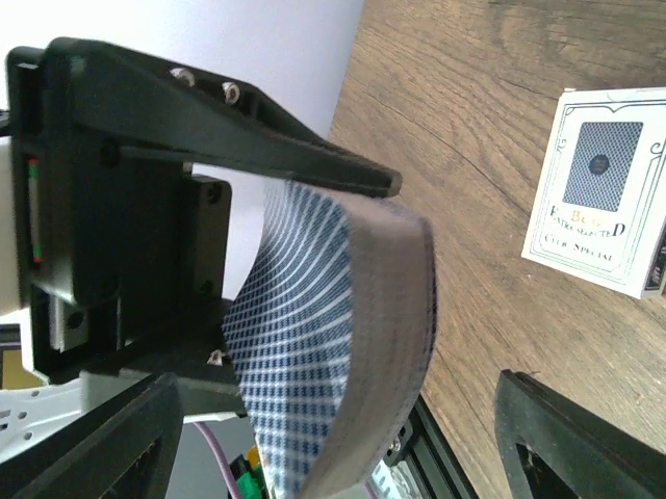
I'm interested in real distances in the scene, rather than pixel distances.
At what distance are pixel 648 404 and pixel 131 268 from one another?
9.13 inches

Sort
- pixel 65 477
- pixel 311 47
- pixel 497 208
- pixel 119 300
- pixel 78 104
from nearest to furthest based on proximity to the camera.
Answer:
pixel 65 477 → pixel 78 104 → pixel 119 300 → pixel 497 208 → pixel 311 47

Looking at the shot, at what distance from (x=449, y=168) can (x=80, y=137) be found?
0.269 m

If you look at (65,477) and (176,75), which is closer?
(65,477)

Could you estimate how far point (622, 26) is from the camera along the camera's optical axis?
7.90 inches

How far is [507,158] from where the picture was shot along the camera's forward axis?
0.266m

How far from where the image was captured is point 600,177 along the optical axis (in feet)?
0.626

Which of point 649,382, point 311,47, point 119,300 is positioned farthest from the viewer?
point 311,47

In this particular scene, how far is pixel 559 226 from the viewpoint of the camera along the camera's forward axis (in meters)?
0.211

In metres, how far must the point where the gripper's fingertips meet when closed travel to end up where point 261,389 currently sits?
0.018

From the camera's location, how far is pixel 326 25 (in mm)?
499

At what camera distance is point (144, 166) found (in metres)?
0.119

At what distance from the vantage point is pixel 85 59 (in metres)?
0.094

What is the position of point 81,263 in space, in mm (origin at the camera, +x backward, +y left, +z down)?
(-110, 68, 4)

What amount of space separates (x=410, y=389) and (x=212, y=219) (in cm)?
9.8

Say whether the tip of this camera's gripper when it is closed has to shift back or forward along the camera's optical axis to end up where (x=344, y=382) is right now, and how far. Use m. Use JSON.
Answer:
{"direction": "back", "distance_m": 0.023}

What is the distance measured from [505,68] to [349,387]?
0.875 ft

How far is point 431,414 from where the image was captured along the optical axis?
337 mm

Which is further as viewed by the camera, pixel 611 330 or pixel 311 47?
pixel 311 47

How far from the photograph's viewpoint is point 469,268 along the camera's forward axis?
296 millimetres

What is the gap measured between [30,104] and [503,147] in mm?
255

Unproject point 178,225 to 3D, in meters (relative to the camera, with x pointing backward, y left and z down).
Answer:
(-0.140, 0.053, -0.008)

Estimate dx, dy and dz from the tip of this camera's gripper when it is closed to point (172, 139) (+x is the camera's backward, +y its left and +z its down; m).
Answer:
(-0.001, 0.039, -0.061)

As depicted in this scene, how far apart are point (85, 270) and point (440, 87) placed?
29.8 cm

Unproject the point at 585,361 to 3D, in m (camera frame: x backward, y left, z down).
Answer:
(-0.217, -0.138, 0.061)

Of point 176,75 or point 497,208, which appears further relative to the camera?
point 497,208

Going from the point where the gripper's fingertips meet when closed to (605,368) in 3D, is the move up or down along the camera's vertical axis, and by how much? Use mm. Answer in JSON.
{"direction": "down", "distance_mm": 27}
